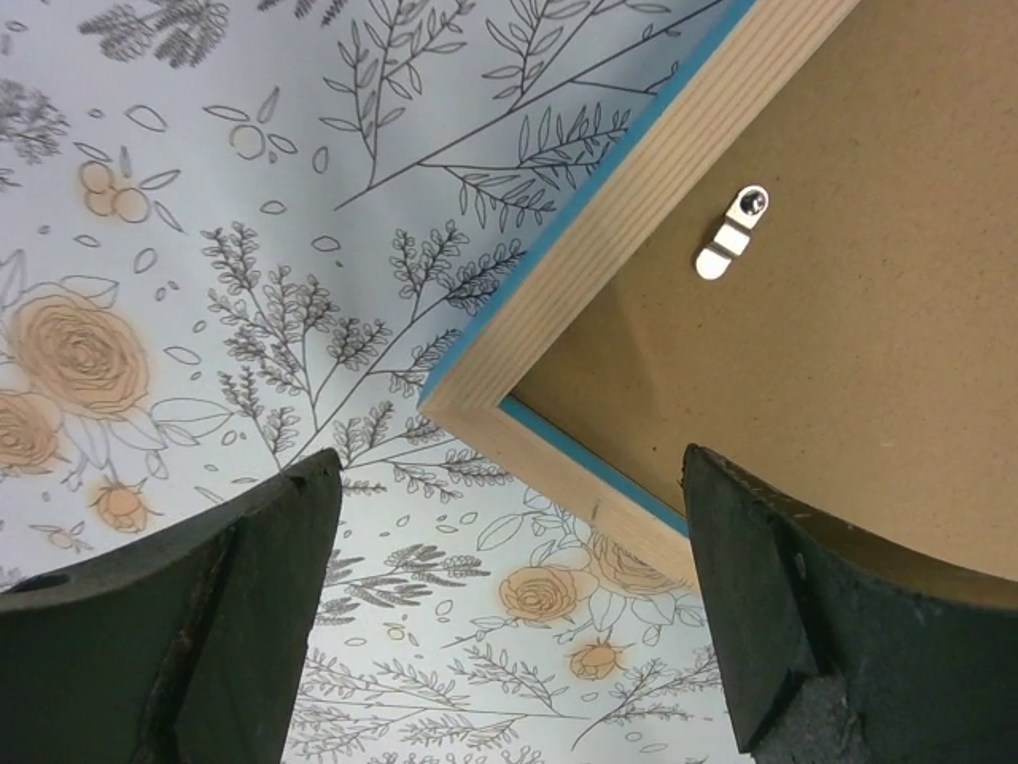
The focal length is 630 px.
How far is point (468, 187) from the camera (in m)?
0.15
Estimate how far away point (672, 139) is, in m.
0.13
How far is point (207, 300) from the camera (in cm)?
16.8
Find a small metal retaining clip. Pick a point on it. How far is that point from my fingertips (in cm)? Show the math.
Where the fingertips would meet: at (510, 466), depth ≈ 14.9 cm
Small metal retaining clip: at (729, 242), depth ≈ 14.2 cm
Ahead = object depth − fingertip depth = 14.2 − 14.9 = -0.7 cm
Right of the fingertips ≈ 5.0 cm
Down from the fingertips ≈ -5.2 cm
Distance = √(ahead² + right² + down²) = √((-0.7)² + 5.0² + (-5.2)²) = 7.2 cm
